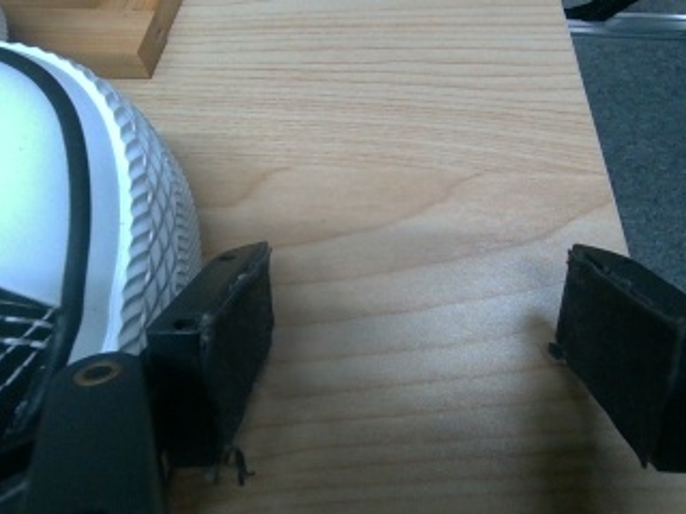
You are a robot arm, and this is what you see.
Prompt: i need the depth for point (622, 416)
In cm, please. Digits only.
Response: 7.2

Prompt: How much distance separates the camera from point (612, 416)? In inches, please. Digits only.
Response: 2.9

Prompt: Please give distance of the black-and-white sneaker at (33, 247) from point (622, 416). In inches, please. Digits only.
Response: 3.9

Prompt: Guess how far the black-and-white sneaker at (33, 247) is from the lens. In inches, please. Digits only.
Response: 3.1

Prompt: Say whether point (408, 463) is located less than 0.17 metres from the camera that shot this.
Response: yes

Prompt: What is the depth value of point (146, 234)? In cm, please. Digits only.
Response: 8.4

